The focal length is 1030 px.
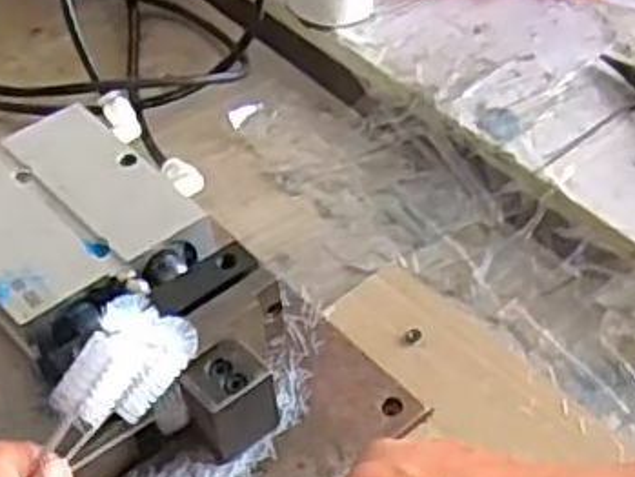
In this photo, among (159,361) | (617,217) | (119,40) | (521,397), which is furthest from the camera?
(119,40)

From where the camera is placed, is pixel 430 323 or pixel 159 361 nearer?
pixel 159 361

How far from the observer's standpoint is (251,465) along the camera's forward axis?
1.445ft

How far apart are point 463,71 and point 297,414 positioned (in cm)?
25.4

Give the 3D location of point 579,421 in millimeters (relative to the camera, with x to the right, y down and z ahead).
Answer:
(117, 82, 447)

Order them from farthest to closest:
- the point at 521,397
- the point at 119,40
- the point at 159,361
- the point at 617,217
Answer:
the point at 119,40, the point at 617,217, the point at 521,397, the point at 159,361

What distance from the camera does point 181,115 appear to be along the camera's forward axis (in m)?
0.622

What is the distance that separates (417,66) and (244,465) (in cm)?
28.1

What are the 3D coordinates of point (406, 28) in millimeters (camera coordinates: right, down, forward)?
(56, -131, 650)

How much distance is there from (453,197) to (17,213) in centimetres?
22.1

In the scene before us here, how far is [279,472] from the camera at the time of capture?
43.8 cm

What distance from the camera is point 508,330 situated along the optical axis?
49.8 cm

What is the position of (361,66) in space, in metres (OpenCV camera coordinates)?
(0.027, -0.103, 0.626)

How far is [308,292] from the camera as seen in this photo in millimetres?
521

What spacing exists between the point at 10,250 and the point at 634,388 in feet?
0.957

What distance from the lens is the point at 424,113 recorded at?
59.3 cm

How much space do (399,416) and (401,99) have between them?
0.722 feet

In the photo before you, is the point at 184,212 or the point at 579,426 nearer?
the point at 579,426

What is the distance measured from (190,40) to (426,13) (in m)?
0.153

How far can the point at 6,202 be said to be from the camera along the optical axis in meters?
0.509

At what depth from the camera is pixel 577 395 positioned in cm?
46.2

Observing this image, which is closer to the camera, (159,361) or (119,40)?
(159,361)

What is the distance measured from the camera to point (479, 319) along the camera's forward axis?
19.73 inches
